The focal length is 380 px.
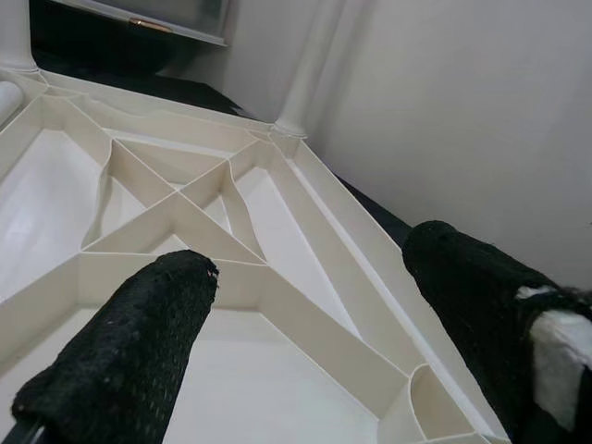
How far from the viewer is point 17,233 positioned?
0.23 meters

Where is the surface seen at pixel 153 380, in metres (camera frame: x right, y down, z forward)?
(-0.026, 0.028, 0.066)

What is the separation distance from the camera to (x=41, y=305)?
18.2cm

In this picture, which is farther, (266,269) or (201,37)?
(201,37)

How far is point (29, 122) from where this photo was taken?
33.4 centimetres

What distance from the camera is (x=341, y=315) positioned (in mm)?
275

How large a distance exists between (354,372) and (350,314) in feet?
0.21

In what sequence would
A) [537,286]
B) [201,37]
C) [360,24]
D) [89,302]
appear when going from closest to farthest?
[537,286] → [89,302] → [360,24] → [201,37]

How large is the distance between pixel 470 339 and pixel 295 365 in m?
0.16

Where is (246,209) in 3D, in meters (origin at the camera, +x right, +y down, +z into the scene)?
(-0.047, -0.011, 0.336)

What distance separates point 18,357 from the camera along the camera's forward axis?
0.17 metres

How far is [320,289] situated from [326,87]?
32.0cm

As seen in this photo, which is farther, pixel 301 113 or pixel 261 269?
pixel 301 113

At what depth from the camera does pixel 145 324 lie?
0.212ft

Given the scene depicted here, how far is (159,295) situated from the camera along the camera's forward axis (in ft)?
0.24

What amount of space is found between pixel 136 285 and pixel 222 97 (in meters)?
0.67

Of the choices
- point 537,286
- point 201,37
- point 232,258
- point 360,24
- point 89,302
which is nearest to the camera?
point 537,286

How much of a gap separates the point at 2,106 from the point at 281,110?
1.076 ft

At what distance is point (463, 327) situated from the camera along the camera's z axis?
3.15 inches

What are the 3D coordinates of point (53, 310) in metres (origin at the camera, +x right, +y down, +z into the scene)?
(-0.124, 0.044, 0.189)

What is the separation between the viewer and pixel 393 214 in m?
0.47

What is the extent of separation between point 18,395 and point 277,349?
18.4 cm
